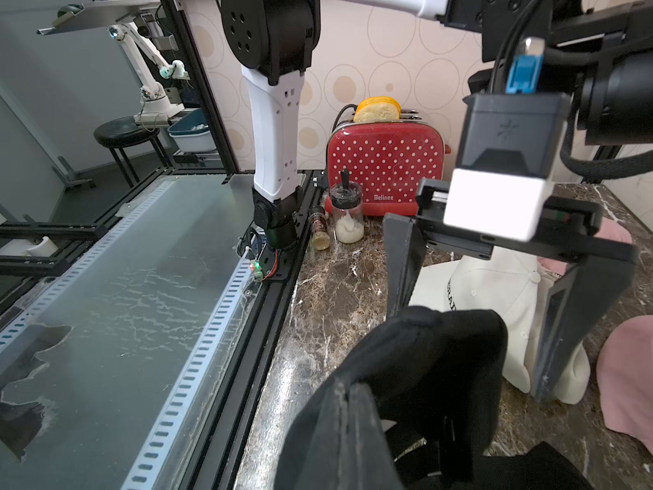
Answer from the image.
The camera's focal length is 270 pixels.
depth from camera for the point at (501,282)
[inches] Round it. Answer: Depth: 13 in.
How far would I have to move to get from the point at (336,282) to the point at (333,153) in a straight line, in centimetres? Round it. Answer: Approximately 25 cm.
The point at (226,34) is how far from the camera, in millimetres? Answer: Roughly 294 mm.
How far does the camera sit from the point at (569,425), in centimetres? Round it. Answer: That's 31 cm.
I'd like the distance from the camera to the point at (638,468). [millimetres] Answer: About 277 mm from the camera.
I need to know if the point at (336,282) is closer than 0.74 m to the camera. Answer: yep
